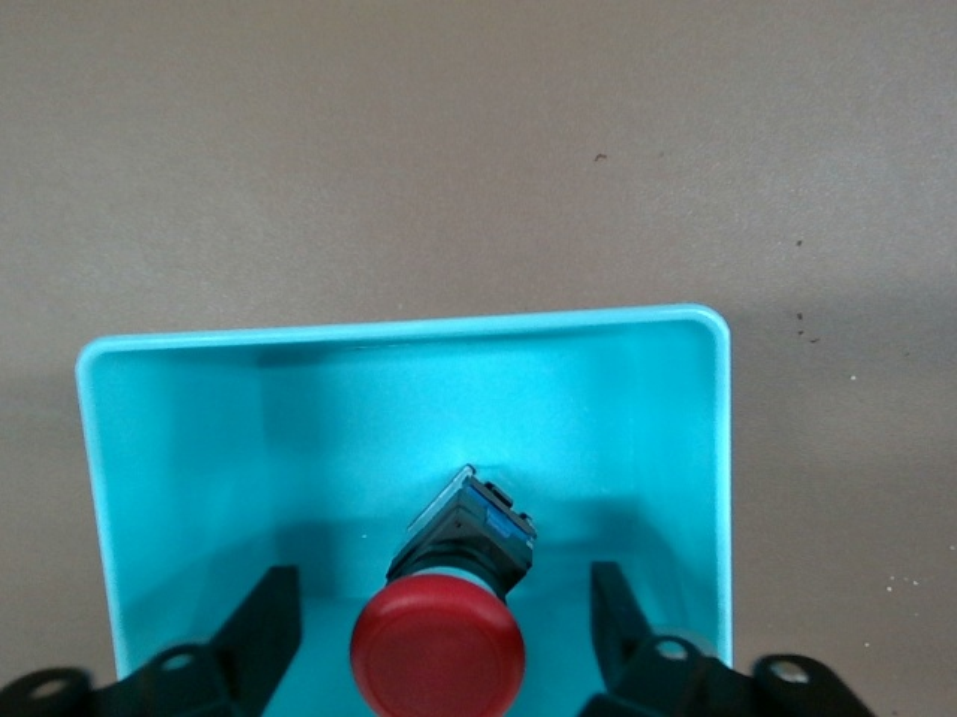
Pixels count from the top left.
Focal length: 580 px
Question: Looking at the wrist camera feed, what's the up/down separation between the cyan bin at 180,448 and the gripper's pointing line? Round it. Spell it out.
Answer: up four centimetres

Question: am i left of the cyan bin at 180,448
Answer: no

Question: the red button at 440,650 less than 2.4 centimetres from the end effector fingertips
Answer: no

